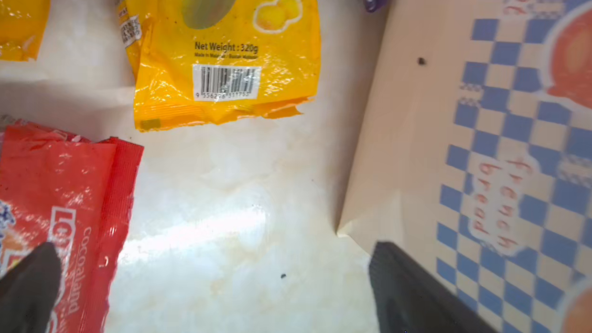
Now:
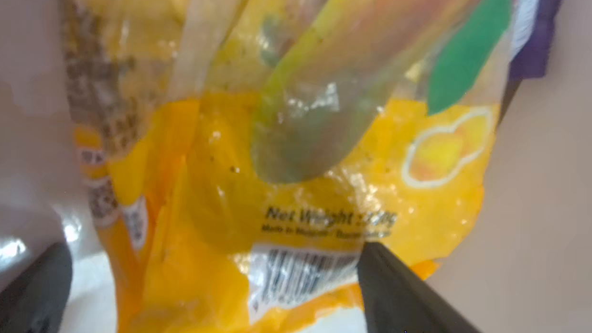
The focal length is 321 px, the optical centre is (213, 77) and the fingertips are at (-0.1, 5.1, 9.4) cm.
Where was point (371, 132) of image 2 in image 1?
[235, 5]
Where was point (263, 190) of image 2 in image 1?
[191, 32]
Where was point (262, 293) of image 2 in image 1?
[200, 89]
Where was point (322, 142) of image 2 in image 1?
[211, 8]
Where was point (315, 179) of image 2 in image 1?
[212, 26]
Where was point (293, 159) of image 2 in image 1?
[200, 17]
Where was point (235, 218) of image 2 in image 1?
[180, 44]
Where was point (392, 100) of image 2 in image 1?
out of view
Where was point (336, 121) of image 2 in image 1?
out of view
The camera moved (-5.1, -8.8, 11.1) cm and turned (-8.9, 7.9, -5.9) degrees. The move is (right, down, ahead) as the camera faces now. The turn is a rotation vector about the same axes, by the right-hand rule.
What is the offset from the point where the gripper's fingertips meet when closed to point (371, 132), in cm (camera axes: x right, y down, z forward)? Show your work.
Match in image 1: (235, 5)
Lens distortion: small
With the camera's turn undone = (235, 5) rotated by (8.9, -7.9, 5.9) degrees = (201, -49)
Disparity in y = -49 - 132 = -181 px
Pixels from centre = -49 - 77 = -126 px
Depth = (focal length * move down - pixels from centre * move ahead) / disparity = (321 * (-8.8) - (-126) * 11.1) / (-181) = (-2824.8 - (-1398.6)) / (-181) = -1426.2 / (-181) = 7.9 cm
Right of the camera = (x - centre x) * depth / focal length = (371 - 213) * 7.9 / 321 = 3.9 cm
Down from the camera = (y - centre y) * depth / focal length = (132 - 77) * 7.9 / 321 = 1.4 cm
From the fingertips = (right, down, depth) - fingertips = (3.9, 1.4, 7.9) - (-0.1, 5.1, 9.4) = (4.0, -3.7, -1.5) cm
If I closed now, would that point be between the fingertips? no
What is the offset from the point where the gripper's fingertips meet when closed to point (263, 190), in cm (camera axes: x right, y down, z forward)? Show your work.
Match in image 1: (191, 32)
Lens distortion: small
With the camera's turn undone = (191, 32) rotated by (8.9, -7.9, 5.9) degrees = (152, -26)
Disparity in y = -26 - 190 = -216 px
Pixels from centre = -26 - 77 = -103 px
Depth = (focal length * move down - pixels from centre * move ahead) / disparity = (321 * (-8.8) - (-103) * 11.1) / (-216) = (-2824.8 - (-1143.3)) / (-216) = -1681.5 / (-216) = 7.8 cm
Right of the camera = (x - centre x) * depth / focal length = (263 - 213) * 7.8 / 321 = 1.2 cm
Down from the camera = (y - centre y) * depth / focal length = (190 - 77) * 7.8 / 321 = 2.7 cm
From the fingertips = (right, down, depth) - fingertips = (1.2, 2.7, 7.8) - (-0.1, 5.1, 9.4) = (1.3, -2.4, -1.6) cm
If I closed now, would that point be between the fingertips? no
